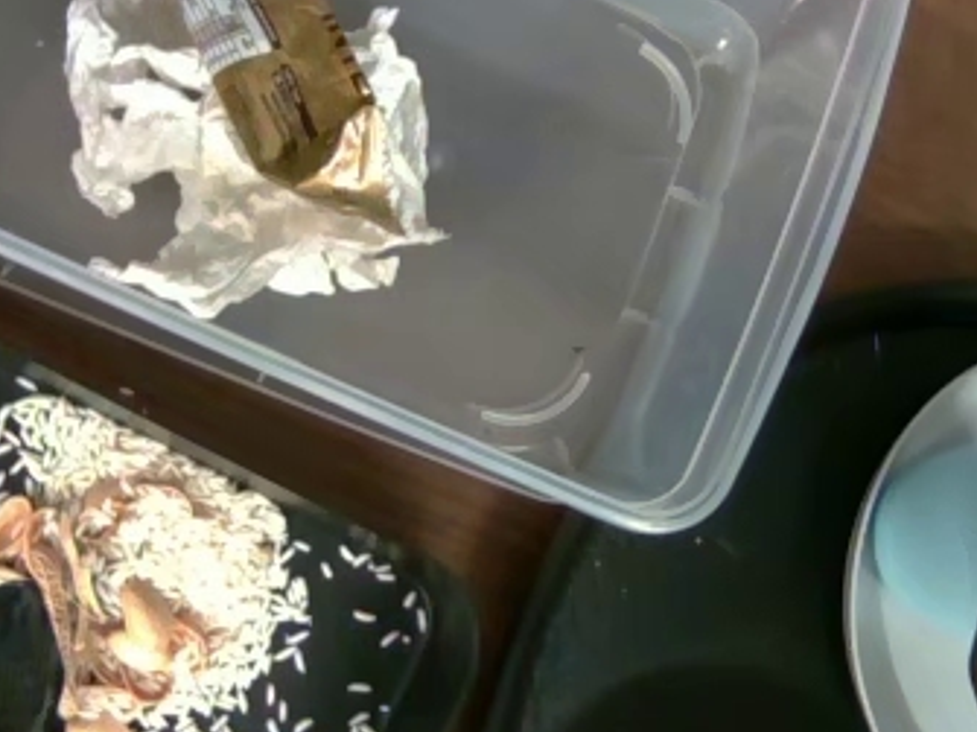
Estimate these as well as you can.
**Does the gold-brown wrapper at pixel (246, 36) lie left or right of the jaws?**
Left

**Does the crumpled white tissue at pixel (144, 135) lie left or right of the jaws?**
Left

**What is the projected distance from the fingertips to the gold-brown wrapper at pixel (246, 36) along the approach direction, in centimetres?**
Roughly 20.4 centimetres

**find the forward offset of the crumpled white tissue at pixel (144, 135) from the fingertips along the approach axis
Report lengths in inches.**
Roughly 7.5 inches

